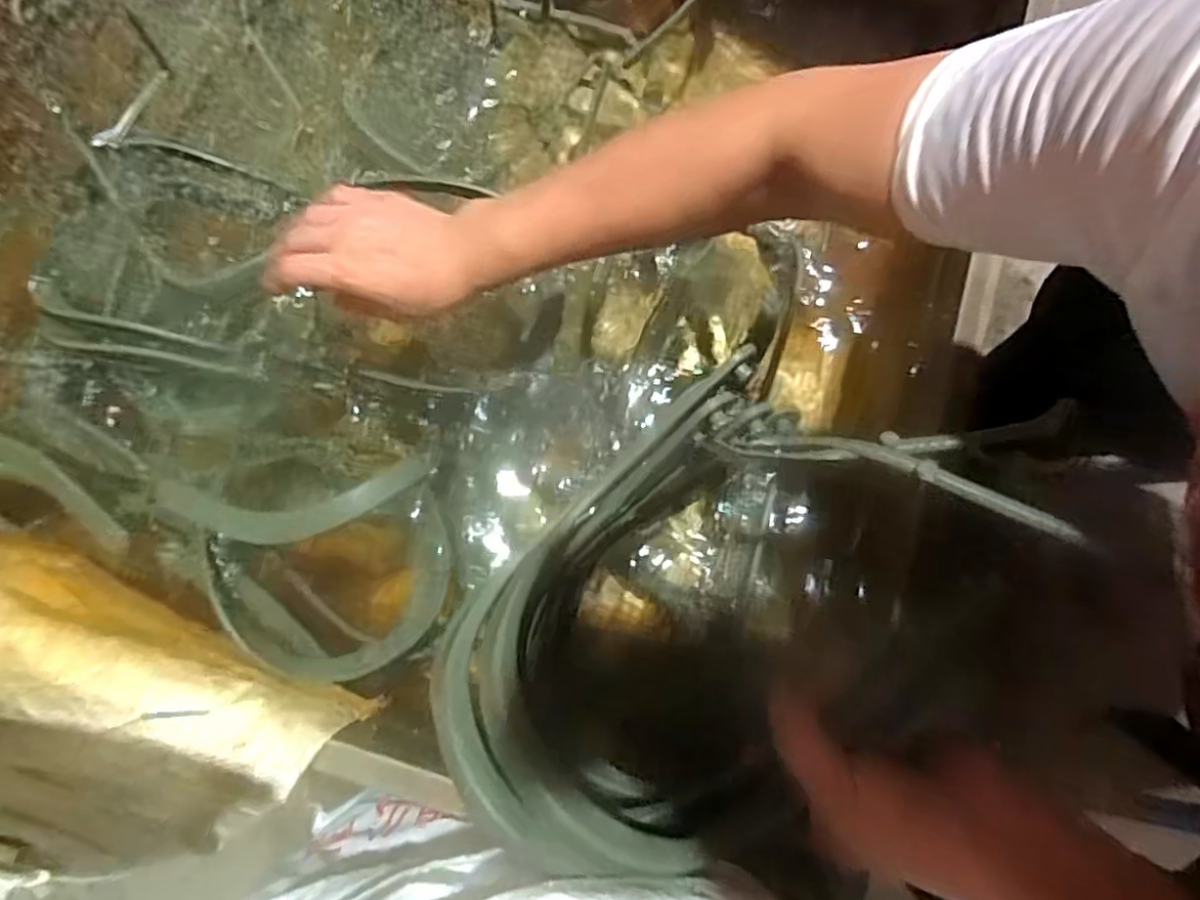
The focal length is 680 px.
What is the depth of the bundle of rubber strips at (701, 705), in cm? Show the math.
Opposite edges: (529, 861), (959, 439)
Physical span ≈ 28.0 cm
Span in the image = √((959 − 529)² + (861 − 439)²) = 602 px
Distance from the camera = focal length × physical span / span in the image = 680 × 28.0 / 602 = 31.6 cm
